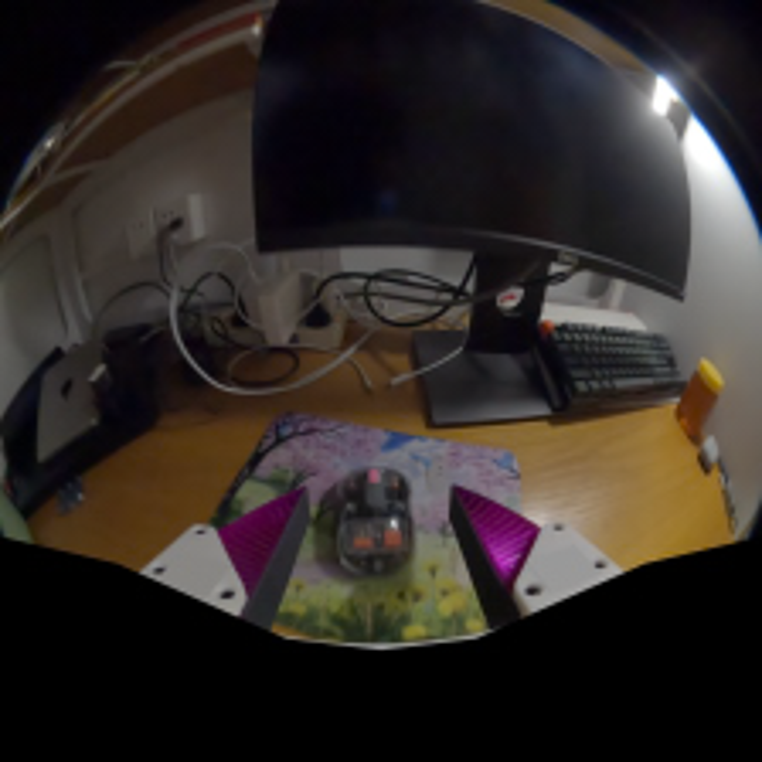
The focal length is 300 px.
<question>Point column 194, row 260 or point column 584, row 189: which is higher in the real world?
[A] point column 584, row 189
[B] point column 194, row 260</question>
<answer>[A]</answer>
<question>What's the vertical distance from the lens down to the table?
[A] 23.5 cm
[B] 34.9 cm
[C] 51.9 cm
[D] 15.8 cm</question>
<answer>[A]</answer>
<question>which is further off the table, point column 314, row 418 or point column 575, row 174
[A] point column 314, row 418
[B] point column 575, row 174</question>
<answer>[B]</answer>
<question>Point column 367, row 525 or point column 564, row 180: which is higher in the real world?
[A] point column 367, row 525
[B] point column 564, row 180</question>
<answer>[B]</answer>
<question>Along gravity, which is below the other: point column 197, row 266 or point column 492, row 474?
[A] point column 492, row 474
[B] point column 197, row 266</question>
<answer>[A]</answer>
